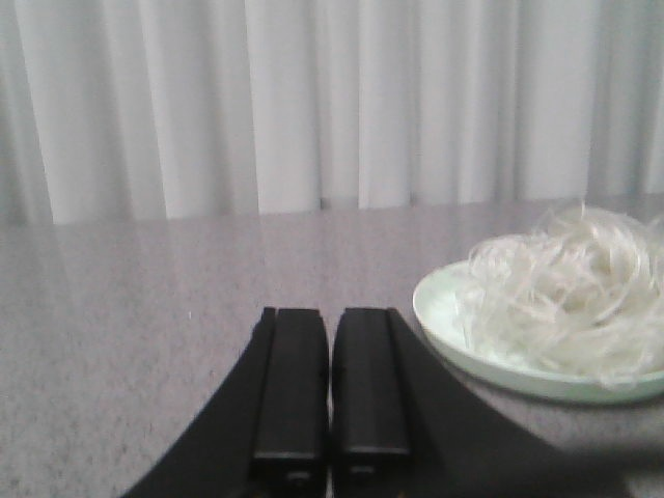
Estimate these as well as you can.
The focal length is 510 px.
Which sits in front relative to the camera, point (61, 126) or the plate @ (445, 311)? the plate @ (445, 311)
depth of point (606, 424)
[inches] ~10.4 in
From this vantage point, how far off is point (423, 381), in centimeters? ~8.2 cm
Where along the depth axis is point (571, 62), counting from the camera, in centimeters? ~69.4 cm
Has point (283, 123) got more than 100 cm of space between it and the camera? no
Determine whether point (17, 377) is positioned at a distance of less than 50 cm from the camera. yes
